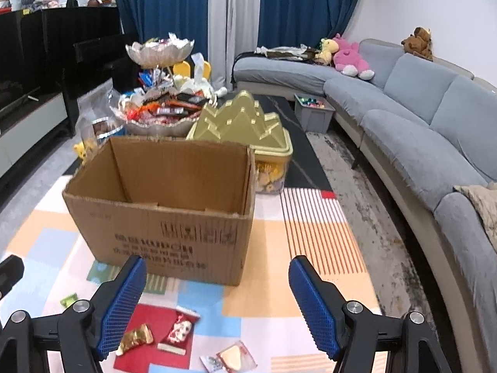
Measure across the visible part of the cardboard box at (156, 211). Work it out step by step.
True size ≈ 19.9 cm
Opposite edges: (149, 272), (166, 139)
Size in pixels = √((166 - 149)² + (272 - 139)²) = 134 px
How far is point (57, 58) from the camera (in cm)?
126.9
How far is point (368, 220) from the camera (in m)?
0.96
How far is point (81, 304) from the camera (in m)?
0.07
